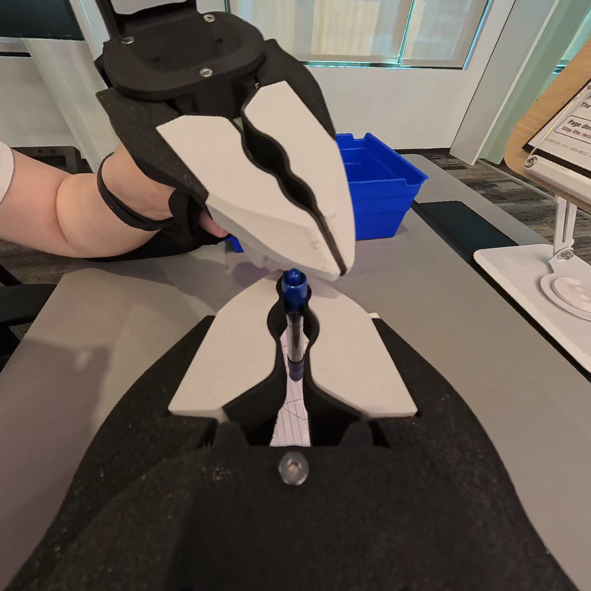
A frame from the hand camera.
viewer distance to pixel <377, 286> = 0.336 metres
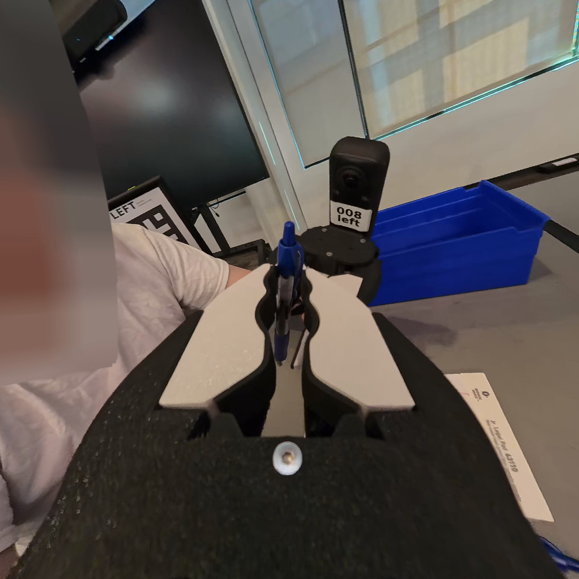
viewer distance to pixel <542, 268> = 0.363 metres
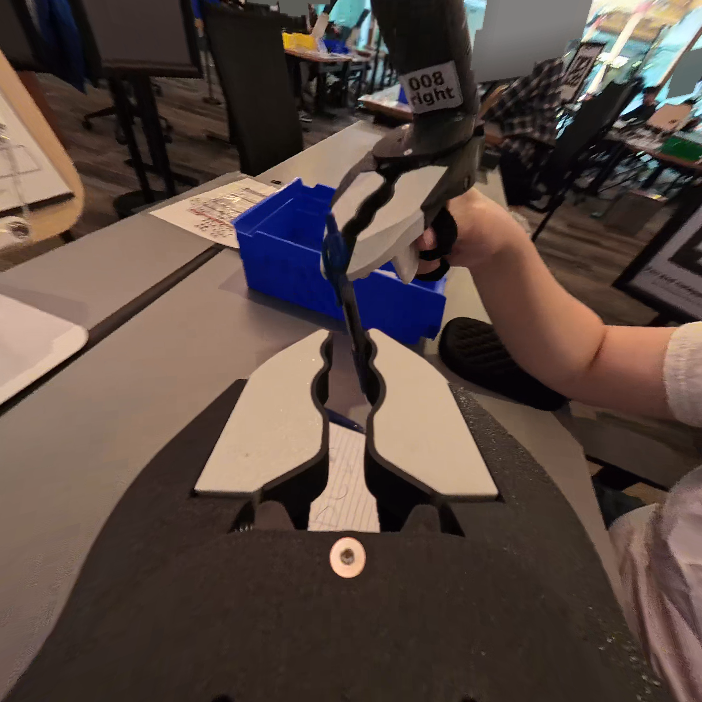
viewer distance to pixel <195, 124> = 3.149 metres
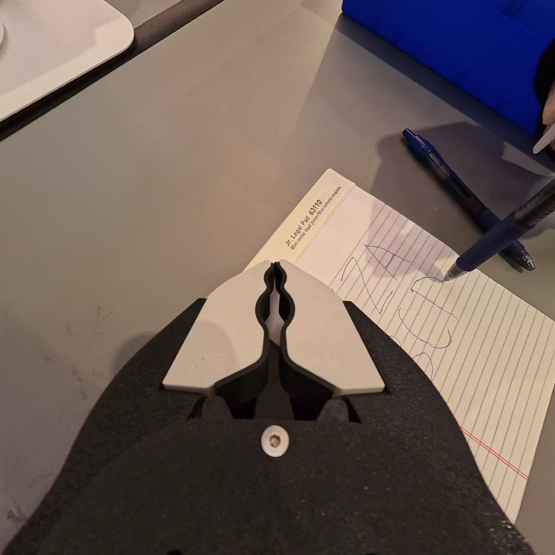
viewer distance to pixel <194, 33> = 0.201 metres
